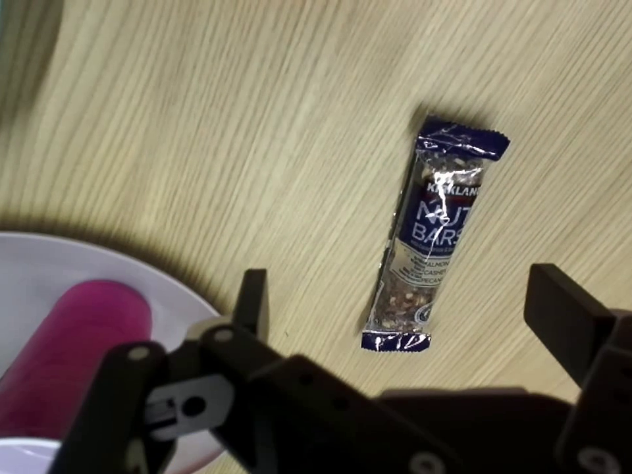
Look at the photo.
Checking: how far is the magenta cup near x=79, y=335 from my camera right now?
About 24.4cm
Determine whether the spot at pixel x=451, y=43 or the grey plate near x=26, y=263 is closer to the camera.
The spot at pixel x=451, y=43
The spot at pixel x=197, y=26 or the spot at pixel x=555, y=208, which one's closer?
The spot at pixel x=197, y=26
